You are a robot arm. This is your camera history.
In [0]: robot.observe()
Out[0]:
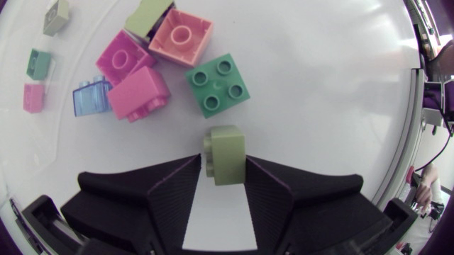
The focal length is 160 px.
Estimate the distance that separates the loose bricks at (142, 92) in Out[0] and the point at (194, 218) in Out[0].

The distance is about 12.0 centimeters.

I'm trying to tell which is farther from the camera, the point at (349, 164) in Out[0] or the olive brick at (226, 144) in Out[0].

The point at (349, 164) in Out[0] lies farther out.

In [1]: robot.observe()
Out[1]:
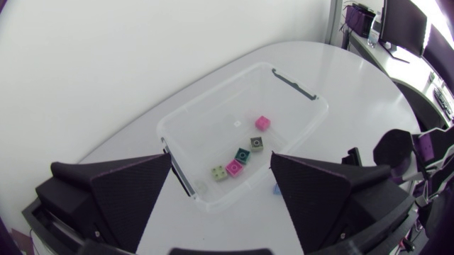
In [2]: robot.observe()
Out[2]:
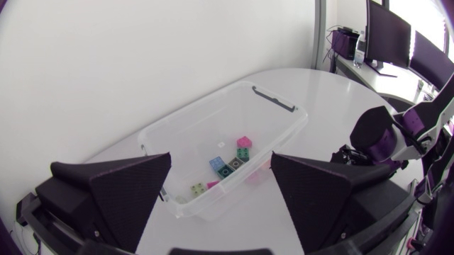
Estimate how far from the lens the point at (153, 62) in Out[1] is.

The point at (153, 62) in Out[1] sits about 48.2 centimeters away.

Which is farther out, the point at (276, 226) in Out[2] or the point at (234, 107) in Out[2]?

The point at (234, 107) in Out[2] is deeper.

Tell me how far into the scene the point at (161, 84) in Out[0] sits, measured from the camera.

I'd say 9.9 centimeters.

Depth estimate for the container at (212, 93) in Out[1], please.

Looks like 31.7 centimeters.

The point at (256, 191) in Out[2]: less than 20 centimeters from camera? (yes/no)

no

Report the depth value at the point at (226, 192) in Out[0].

12.6 centimeters, roughly.

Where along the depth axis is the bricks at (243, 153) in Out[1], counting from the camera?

It's roughly 38.4 centimeters from the lens.

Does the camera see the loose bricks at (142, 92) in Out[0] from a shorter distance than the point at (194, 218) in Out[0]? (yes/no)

yes

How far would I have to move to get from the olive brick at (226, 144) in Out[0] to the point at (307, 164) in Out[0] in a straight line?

Somewhere around 9.4 centimeters.

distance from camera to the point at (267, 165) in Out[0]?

7.4 centimeters.

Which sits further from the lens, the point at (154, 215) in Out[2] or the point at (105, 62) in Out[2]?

That's the point at (105, 62) in Out[2].

